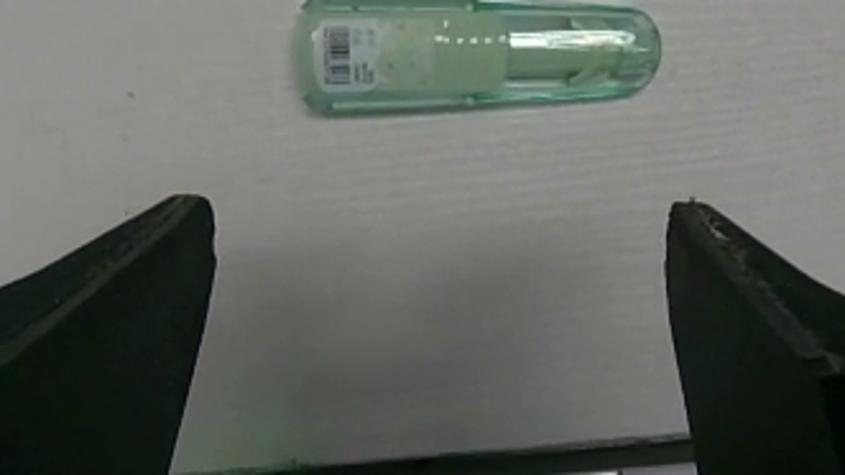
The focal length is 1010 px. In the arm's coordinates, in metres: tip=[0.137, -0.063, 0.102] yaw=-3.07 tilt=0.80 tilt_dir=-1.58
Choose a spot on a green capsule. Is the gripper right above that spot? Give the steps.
Green capsule: pixel (478, 54)
Going straight down, the gripper lands at: (422, 142)
Error right in the image ≈ 0.014 m
Error up in the image ≈ 0.022 m
Image right, in the arm's axes = (cos(yaw), sin(yaw)) = (cos(-3.07), sin(-3.07)) = (-0.997, -0.072)
Image up, in the arm's axes = (-sin(yaw), cos(yaw)) = (0.072, -0.997)
Move = error right × image right + error up × image up = 0.014 × (-0.997, -0.072) + 0.022 × (0.072, -0.997) = (-0.012, -0.023) m
New position = tip + move = (0.137, -0.063) + (-0.012, -0.023) = (0.125, -0.086) m
Length of the move = √((-0.012)² + (-0.023)²) = 0.026 m
Lined up (within 0.02 m)? 0.026 ≥ 0.02, so no
